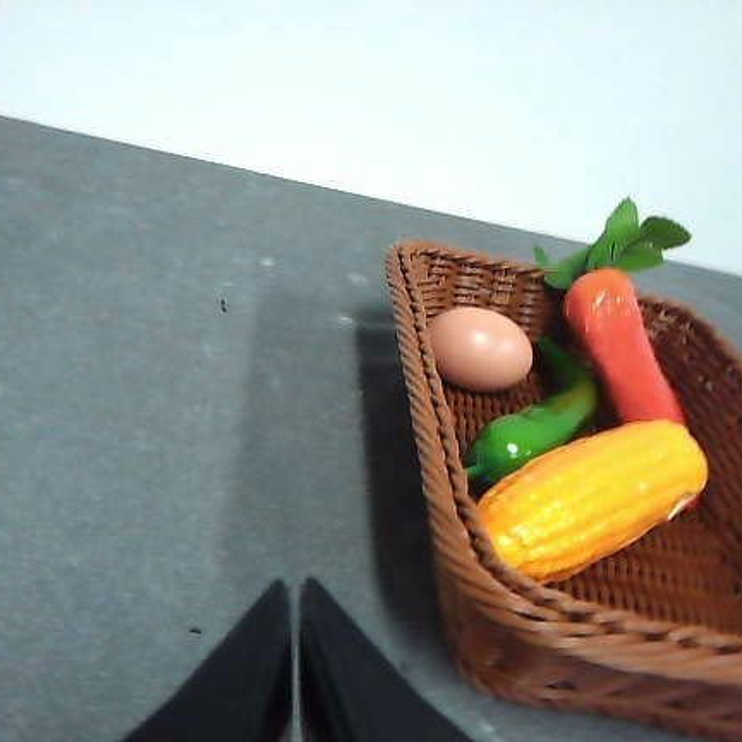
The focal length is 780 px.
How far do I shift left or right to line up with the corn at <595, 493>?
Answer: Roughly 11.2 centimetres right.
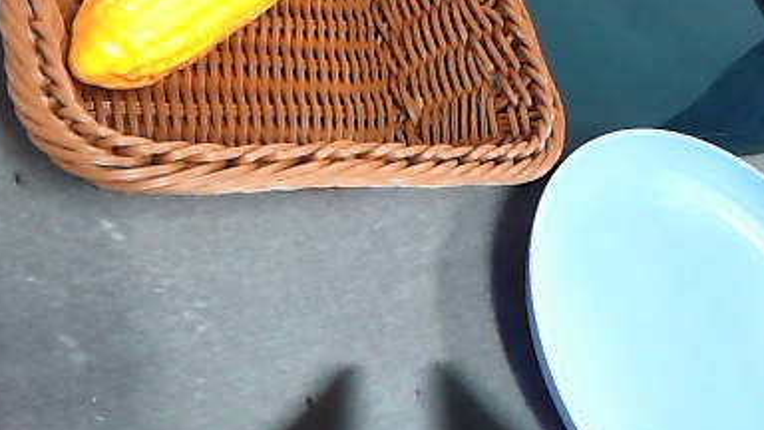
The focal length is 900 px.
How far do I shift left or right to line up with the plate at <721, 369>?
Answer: Roughly 14.5 centimetres right.
